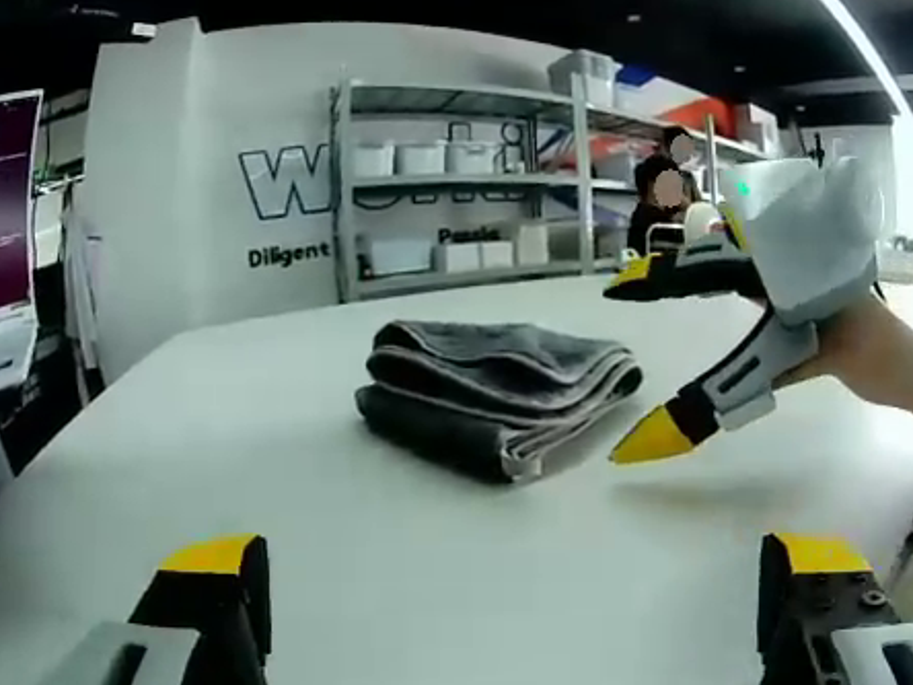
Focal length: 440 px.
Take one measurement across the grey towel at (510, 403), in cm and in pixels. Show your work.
Real size ≈ 18.4 cm
Endpoints: (369, 375), (601, 421)
Size in pixels = √((601 - 369)² + (421 - 375)²) = 237 px
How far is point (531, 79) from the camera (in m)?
3.020
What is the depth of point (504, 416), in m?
0.264
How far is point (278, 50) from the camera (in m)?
2.061
